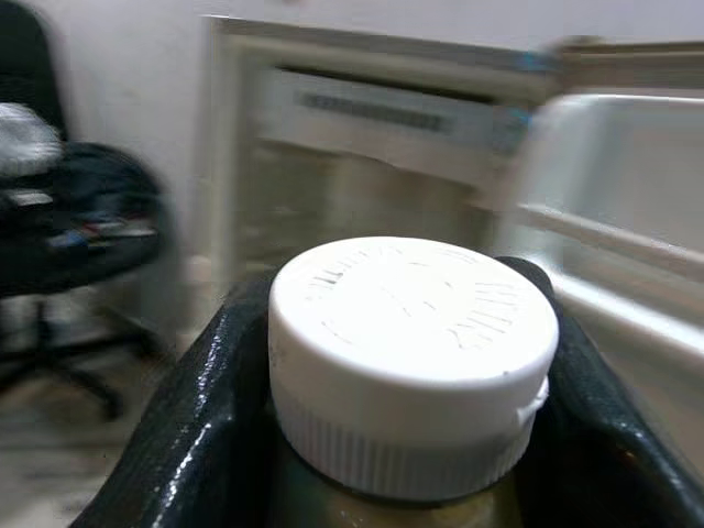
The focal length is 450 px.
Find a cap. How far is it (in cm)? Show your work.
Pixel: (413, 356)
Opposite edges: (269, 348), (545, 388)
Size in pixels = √((545 − 269)² + (388 − 348)²) = 279 px
Physical size ≈ 3.7 cm
Distance from the camera = focal length × physical size ÷ size in pixels = 450 × 3.7 ÷ 279 = 6.0 cm
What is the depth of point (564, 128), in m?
0.279
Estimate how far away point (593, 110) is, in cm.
28.0
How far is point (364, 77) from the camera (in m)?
0.547
